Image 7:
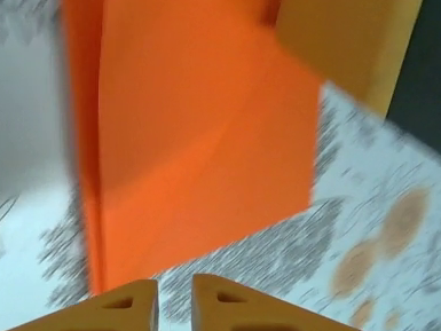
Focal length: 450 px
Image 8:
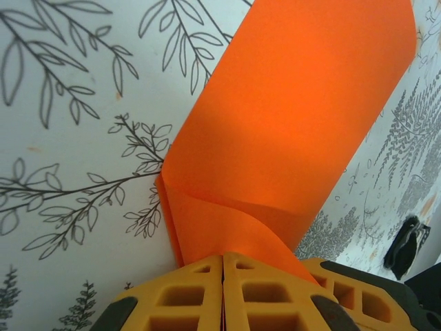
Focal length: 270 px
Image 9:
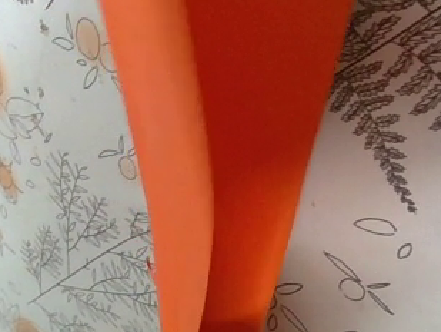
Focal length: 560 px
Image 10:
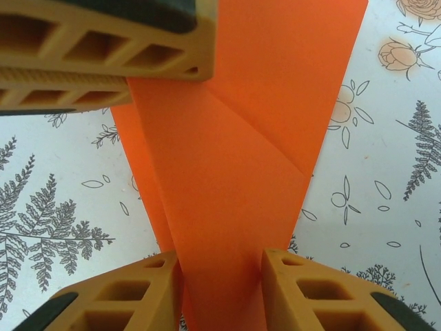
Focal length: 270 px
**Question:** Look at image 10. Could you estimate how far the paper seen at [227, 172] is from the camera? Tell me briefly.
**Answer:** About 0.105m from the camera.

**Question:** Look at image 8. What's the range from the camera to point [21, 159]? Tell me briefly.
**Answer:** Looks like 0.049m.

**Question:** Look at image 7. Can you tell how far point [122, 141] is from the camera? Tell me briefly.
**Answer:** Depth: 0.120m.

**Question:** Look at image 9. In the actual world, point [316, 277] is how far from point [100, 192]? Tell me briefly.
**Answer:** Just about 0.086m.

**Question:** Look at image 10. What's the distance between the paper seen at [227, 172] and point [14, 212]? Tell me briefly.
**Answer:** About 0.094m.

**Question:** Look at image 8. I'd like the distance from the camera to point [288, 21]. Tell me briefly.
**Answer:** It's 0.079m away.

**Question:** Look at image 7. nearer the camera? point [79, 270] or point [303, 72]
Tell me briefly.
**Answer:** Point [79, 270], by the look of it.

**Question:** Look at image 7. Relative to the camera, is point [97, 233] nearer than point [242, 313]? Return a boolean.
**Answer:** false

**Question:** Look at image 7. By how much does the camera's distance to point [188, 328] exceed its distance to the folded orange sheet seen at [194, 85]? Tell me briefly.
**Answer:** It's 0.038m deeper.

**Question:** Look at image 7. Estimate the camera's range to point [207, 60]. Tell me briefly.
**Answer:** Depth: 0.128m.

